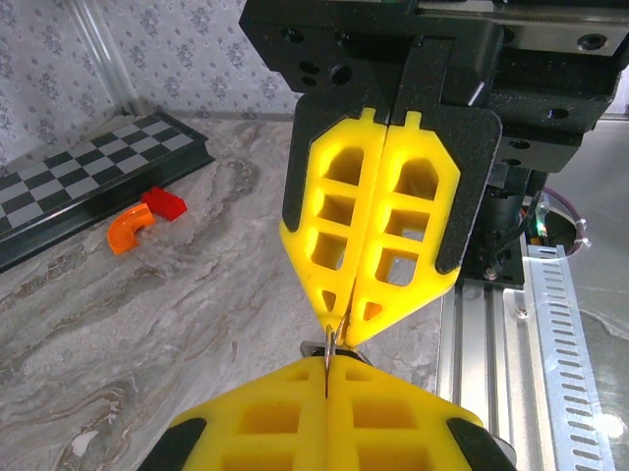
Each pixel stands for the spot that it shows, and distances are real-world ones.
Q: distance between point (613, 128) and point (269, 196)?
55cm
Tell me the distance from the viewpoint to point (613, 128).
61cm
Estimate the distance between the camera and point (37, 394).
37cm
